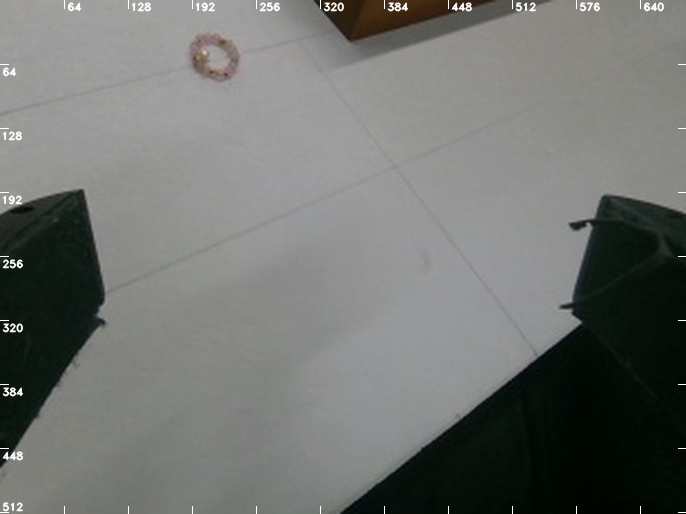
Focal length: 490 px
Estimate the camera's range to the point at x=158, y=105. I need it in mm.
213 mm
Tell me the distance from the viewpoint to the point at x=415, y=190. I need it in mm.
235 mm
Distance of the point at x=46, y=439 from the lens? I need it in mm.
143 mm
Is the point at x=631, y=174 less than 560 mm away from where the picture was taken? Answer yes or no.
yes
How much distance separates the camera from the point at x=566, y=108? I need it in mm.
301 mm
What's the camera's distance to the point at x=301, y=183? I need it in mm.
217 mm
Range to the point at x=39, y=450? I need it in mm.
141 mm
